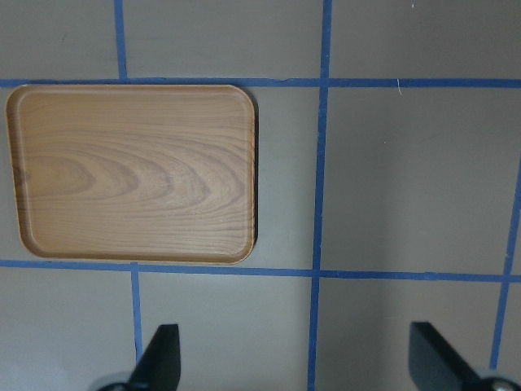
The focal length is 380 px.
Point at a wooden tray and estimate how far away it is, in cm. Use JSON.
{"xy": [129, 171], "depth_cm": 47.8}
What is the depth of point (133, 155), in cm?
47.4
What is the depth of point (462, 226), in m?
0.469
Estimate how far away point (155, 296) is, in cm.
51.2
